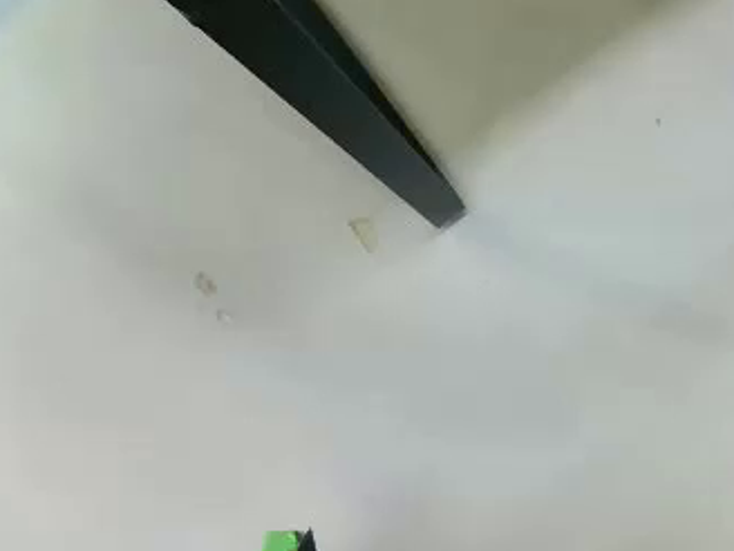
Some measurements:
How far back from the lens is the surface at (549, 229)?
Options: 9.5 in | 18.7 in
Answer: 9.5 in
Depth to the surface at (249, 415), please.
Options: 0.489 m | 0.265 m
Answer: 0.265 m
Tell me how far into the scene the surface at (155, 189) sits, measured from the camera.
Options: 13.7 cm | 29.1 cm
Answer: 29.1 cm
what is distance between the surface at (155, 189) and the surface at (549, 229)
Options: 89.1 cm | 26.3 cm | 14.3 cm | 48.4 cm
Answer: 14.3 cm
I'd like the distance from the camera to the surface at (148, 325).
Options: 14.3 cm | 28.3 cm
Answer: 28.3 cm
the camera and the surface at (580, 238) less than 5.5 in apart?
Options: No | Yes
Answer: No
